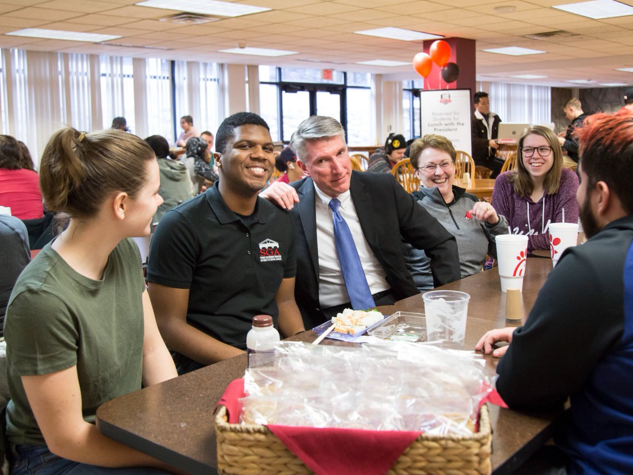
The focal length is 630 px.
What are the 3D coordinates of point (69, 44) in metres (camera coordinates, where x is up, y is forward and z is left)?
(2.73, 8.89, 3.50)

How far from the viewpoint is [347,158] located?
2.43 metres

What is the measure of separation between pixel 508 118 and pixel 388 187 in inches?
650

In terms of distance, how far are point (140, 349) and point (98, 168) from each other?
0.45 metres

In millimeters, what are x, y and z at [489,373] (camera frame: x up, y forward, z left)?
(-270, 1245, -345)

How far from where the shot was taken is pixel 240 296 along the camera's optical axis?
2.02 metres

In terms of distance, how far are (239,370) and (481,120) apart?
815cm

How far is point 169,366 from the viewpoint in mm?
1663

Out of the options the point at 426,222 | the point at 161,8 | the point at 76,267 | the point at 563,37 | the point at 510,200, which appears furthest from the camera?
the point at 563,37

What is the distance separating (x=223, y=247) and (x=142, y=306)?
476 mm

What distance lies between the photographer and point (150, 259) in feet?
6.38

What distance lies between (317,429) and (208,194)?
128cm

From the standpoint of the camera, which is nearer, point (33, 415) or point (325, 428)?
point (325, 428)

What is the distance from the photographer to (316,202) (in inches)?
96.9

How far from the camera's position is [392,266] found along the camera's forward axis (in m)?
2.42

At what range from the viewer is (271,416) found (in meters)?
0.98

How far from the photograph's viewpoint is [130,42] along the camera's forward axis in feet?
28.6

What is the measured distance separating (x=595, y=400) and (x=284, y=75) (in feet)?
40.6

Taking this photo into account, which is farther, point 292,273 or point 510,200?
point 510,200

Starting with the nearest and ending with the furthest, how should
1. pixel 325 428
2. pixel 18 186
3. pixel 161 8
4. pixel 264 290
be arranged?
pixel 325 428, pixel 264 290, pixel 18 186, pixel 161 8

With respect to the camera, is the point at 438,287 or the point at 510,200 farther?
the point at 510,200

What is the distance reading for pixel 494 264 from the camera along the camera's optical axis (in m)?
2.77

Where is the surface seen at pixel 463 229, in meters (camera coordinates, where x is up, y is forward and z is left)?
(0.04, 2.82, -0.66)
